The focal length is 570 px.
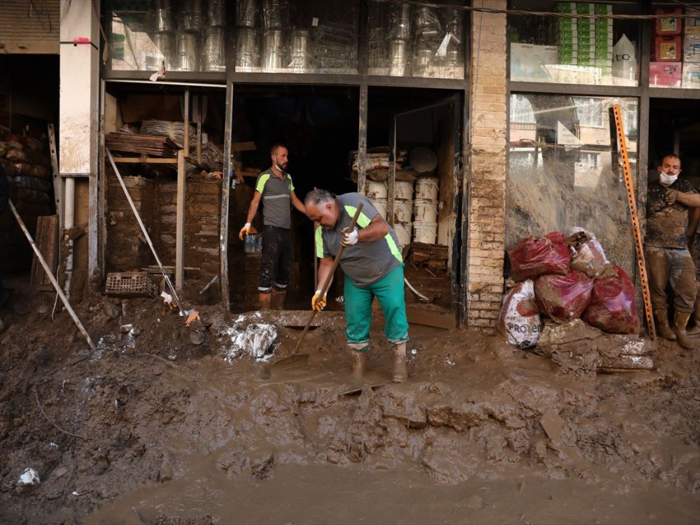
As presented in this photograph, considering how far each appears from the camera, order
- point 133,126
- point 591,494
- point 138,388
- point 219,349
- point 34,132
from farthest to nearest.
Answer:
point 34,132 > point 133,126 > point 219,349 > point 138,388 > point 591,494

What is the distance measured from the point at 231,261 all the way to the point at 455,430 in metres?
3.95

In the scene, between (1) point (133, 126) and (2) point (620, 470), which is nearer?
(2) point (620, 470)

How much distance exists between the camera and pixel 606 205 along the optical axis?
6.25m

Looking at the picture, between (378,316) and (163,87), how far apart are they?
3538 millimetres

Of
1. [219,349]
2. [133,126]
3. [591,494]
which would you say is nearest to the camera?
[591,494]

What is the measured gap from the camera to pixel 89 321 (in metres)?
5.78

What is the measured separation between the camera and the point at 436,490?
414 centimetres

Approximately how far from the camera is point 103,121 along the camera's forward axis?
6.23m

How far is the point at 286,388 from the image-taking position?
191 inches

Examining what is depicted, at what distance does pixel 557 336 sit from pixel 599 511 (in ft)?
5.80

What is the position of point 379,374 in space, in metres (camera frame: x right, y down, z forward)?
(0.27, 1.03, 5.24)

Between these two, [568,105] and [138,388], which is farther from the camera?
[568,105]

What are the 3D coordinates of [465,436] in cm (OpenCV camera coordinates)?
(93, 140, 460)

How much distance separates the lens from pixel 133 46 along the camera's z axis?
245 inches

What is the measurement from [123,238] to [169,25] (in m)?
2.39

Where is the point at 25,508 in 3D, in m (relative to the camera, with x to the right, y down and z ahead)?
(-2.25, 1.71, 3.97)

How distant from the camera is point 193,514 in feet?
12.8

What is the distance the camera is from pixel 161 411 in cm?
470

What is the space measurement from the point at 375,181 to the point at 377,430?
3.72m

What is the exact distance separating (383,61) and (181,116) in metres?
2.52

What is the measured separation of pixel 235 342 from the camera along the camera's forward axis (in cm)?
571

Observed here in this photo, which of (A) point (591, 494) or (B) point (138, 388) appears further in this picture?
(B) point (138, 388)
